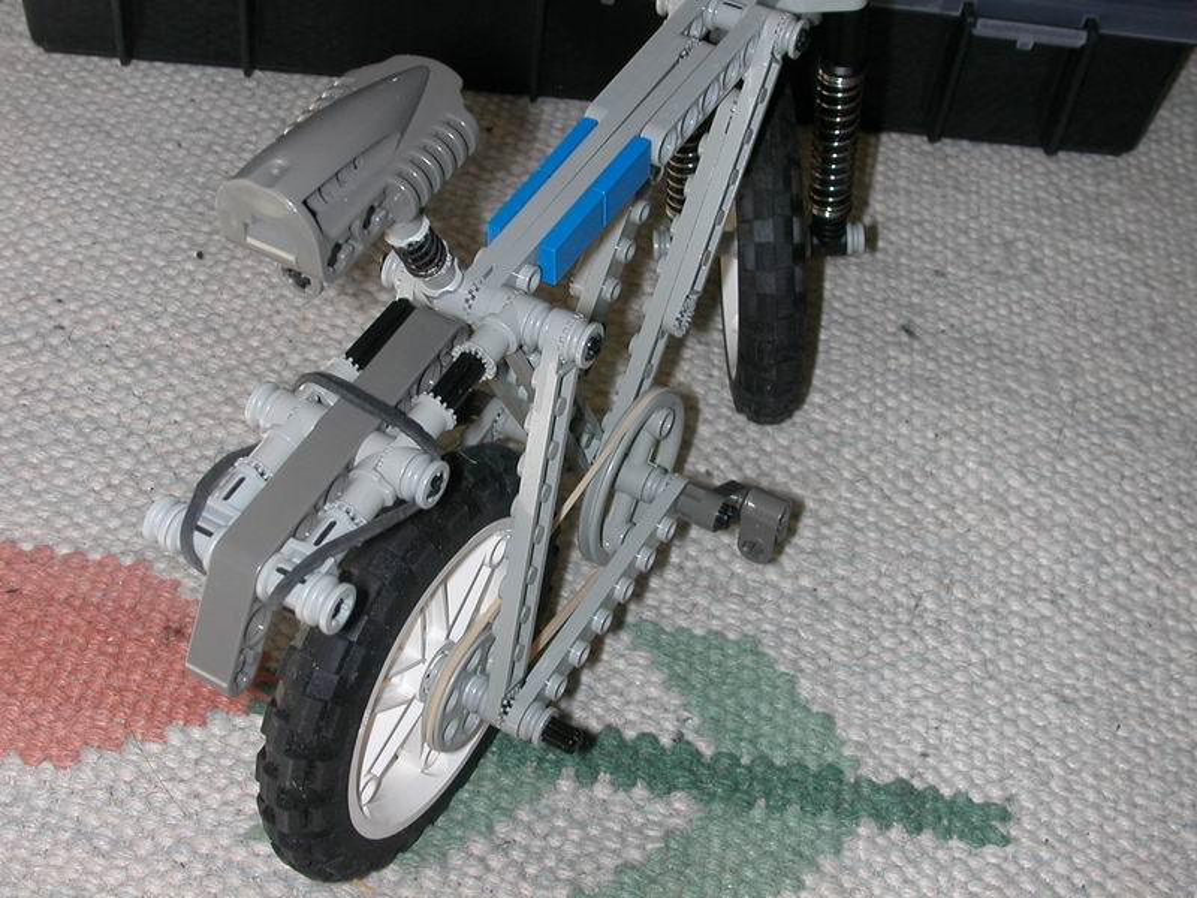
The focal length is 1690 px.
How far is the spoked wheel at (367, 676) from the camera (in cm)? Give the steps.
Edge pixels: (516, 454), (271, 847)
Physical span ≈ 8.2 cm
Span in the image = sqrt((516 - 271)^2 + (847 - 454)^2) = 463 px
Distance from the camera = focal length * physical span / span in the image = 1690 * 8.2 / 463 = 29.9 cm
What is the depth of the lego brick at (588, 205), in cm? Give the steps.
Edge pixels: (651, 147), (540, 273)
Physical span ≈ 2.8 cm
Span in the image = sqrt((651 - 540)^2 + (273 - 147)^2) = 168 px
Distance from the camera = focal length * physical span / span in the image = 1690 * 2.8 / 168 = 28.2 cm
